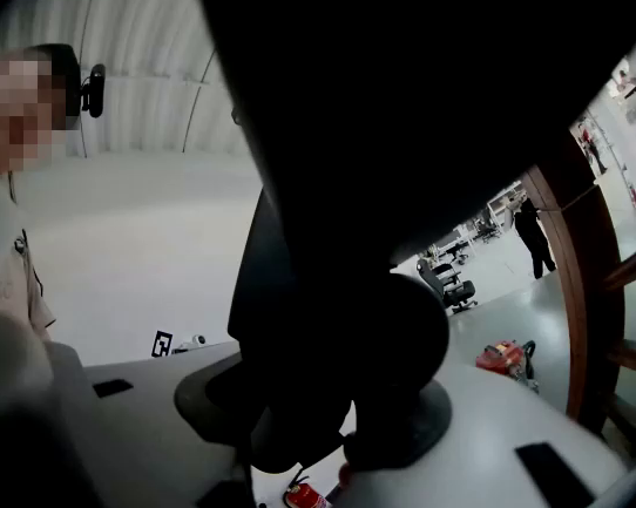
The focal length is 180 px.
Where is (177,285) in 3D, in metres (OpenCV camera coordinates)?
(-0.694, 0.159, 0.739)

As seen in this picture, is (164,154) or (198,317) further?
(164,154)

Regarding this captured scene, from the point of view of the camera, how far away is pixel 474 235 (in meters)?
4.379

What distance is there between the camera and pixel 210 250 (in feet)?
3.044

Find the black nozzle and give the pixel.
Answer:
[340, 225]

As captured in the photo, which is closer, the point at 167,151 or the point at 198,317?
the point at 198,317

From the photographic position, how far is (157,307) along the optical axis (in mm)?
634

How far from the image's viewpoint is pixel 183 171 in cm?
102.5

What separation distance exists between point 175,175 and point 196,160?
0.252 meters

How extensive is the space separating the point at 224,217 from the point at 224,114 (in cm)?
79.8

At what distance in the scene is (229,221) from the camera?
3.594ft

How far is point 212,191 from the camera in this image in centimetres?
111.9

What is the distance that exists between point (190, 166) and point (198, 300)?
1.017 metres

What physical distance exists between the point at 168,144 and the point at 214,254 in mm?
954

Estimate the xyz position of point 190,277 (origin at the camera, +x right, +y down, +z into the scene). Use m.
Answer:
(-0.658, 0.123, 0.800)

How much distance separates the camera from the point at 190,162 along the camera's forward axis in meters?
1.092

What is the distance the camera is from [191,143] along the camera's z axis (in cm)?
107.3
